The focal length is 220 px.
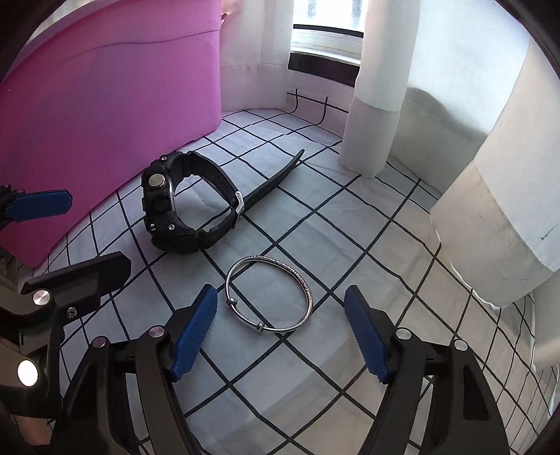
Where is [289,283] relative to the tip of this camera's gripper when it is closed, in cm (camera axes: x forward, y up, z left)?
(-0.1, 0.9, -0.4)

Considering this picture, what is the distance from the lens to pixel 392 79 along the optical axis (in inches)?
4.02

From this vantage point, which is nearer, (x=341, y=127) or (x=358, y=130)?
(x=358, y=130)

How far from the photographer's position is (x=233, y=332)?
0.363 ft

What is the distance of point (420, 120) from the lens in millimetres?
153

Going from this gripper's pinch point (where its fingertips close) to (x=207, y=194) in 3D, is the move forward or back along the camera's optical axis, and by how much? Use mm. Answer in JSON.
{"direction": "forward", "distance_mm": 40}

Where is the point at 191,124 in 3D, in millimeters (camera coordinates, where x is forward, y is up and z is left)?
(194, 123, 96)

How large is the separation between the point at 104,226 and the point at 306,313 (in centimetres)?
19.0

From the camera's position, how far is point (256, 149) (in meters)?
0.202

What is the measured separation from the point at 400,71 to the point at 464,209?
0.105 meters

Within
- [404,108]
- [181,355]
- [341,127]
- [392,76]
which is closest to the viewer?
[181,355]

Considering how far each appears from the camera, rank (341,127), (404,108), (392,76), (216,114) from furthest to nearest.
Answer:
(341,127), (216,114), (404,108), (392,76)

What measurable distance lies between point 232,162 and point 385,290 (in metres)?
0.168

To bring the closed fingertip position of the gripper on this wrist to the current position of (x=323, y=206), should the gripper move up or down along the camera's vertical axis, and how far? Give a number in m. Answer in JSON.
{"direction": "up", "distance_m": 0.061}

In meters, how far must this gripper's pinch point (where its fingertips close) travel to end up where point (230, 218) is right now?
0.059

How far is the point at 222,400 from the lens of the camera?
8.8 cm

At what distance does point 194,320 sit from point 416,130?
0.776 feet

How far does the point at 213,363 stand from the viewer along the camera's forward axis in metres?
0.100

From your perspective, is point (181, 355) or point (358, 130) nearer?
point (181, 355)

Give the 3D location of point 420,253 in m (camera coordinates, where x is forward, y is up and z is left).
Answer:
(0.139, -0.011, -0.105)

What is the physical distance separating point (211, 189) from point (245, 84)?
16.8 centimetres

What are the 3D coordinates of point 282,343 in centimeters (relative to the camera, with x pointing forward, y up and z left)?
(10.8, -5.7, 0.0)

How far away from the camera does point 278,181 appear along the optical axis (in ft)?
0.558

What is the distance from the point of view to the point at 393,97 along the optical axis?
0.114 metres

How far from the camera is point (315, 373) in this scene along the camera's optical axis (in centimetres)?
9.8

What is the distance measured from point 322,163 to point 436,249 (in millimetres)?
128

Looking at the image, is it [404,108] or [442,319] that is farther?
[404,108]
